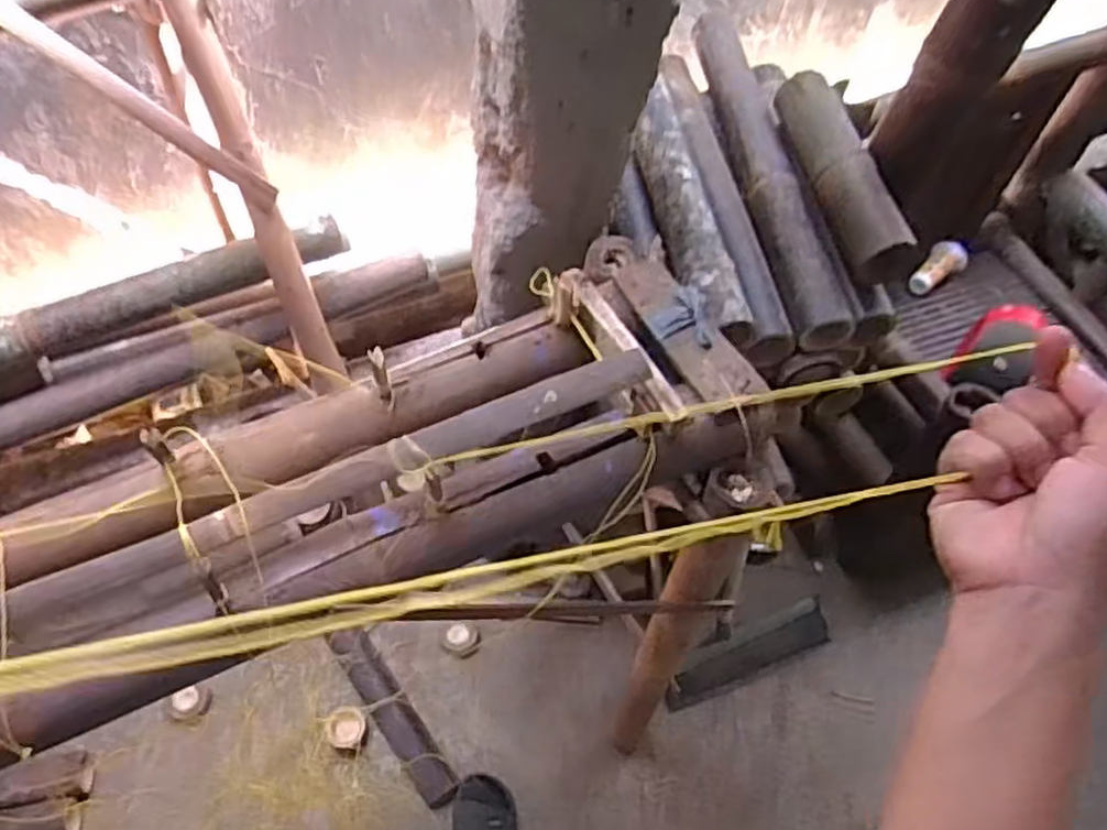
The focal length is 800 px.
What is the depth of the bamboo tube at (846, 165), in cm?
99.1
